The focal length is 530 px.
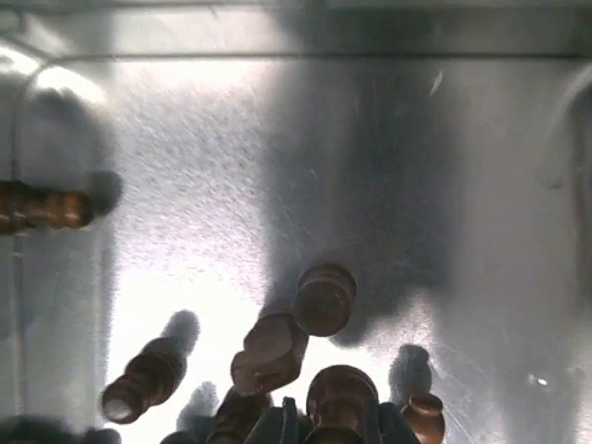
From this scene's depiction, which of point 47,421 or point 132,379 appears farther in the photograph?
point 47,421

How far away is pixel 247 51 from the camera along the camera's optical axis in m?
0.147

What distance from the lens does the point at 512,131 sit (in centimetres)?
14.4

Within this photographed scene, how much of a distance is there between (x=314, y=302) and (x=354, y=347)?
37 mm

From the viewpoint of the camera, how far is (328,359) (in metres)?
0.151

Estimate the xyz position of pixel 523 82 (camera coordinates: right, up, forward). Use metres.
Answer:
(0.062, 0.038, 0.143)

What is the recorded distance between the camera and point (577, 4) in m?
0.098

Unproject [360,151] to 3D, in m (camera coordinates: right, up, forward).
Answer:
(0.018, 0.020, 0.149)

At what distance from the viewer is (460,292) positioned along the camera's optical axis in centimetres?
14.7

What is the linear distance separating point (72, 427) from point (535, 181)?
156 mm

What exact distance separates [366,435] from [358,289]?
0.240ft

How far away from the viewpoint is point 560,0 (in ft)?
0.315

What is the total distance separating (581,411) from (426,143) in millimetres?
88

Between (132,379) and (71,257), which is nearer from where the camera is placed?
(132,379)

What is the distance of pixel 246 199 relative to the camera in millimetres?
153

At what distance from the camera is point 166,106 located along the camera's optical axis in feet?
0.505

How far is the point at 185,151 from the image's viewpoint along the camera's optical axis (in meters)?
0.154

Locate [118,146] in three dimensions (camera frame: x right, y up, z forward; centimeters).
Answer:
(-5.2, 2.2, 15.6)

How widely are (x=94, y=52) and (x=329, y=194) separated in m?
0.076
